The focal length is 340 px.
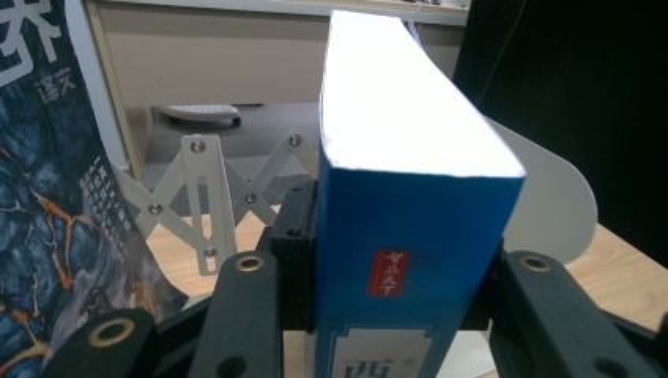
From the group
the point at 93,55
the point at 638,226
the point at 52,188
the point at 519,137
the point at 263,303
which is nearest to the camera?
the point at 263,303

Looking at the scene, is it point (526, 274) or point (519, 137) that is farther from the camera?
point (519, 137)

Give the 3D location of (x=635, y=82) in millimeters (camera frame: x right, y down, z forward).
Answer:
(918, -321, 1028)

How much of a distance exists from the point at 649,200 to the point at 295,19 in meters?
1.305

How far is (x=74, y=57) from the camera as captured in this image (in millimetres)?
174

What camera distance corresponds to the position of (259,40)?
1.276 meters

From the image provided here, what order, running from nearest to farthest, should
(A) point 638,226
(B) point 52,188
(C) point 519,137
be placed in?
(B) point 52,188 < (C) point 519,137 < (A) point 638,226

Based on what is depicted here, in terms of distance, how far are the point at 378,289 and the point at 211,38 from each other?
53.45 inches

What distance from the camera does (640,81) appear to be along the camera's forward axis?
101.9 centimetres

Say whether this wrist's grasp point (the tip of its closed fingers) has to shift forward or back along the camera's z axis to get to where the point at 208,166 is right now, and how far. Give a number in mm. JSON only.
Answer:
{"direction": "forward", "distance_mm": 126}

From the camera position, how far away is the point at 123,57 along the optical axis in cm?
117.2

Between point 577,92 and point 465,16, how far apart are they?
571mm

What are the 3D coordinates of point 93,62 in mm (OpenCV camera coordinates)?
(-812, -428, 1144)

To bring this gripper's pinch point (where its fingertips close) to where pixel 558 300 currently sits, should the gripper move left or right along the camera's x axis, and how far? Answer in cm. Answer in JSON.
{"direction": "right", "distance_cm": 2.9}

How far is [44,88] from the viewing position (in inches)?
6.01

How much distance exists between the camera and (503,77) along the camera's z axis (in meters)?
1.297

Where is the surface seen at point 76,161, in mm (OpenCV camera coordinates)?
(-134, -14, 176)

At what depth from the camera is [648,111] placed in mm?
1002

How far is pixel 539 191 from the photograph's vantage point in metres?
0.236

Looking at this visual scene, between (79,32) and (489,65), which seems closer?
(79,32)

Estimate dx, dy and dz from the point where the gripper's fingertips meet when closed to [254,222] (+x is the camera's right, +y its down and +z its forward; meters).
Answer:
(-0.102, 0.033, 0.280)

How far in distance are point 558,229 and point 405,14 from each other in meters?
1.390

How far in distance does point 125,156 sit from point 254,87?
23.29 inches

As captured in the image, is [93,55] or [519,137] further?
[93,55]

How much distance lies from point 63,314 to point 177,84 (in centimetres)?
130.0

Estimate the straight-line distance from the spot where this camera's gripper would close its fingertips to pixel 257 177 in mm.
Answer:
167

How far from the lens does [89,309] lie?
0.172 metres
